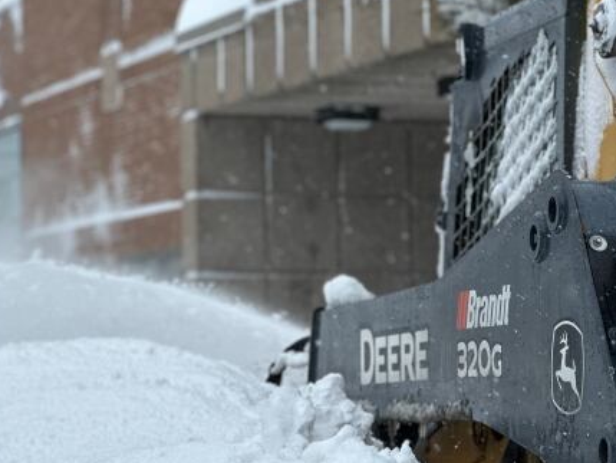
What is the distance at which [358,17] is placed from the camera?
2258 cm

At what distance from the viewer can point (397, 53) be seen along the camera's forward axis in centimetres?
2147

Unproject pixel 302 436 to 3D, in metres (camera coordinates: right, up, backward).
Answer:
(-0.02, -0.81, -7.86)

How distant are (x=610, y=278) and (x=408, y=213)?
22.3 metres

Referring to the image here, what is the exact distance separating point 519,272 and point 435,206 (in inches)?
861

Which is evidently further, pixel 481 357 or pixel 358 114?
pixel 358 114

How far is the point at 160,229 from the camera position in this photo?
29.9m

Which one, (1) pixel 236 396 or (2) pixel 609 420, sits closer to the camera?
(2) pixel 609 420

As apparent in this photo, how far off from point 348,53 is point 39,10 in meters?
14.8

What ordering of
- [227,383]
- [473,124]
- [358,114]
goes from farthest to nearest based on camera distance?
[358,114] → [227,383] → [473,124]

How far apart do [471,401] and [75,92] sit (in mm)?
28421

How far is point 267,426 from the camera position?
808 centimetres

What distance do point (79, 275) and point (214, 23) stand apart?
10409 millimetres

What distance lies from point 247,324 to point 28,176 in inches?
834

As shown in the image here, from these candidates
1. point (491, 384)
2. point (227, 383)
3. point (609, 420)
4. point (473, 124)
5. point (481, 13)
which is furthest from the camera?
point (481, 13)

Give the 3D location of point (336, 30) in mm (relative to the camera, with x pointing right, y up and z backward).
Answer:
(334, 2321, -23099)

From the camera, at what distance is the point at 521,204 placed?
5.97 meters

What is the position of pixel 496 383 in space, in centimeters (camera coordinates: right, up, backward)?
(59, -48, -625)

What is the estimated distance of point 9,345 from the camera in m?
11.1

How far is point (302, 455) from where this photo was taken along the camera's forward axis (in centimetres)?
734

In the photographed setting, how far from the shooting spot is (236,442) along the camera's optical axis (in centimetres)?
787

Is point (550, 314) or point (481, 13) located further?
point (481, 13)

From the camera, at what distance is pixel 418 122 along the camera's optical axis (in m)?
27.7
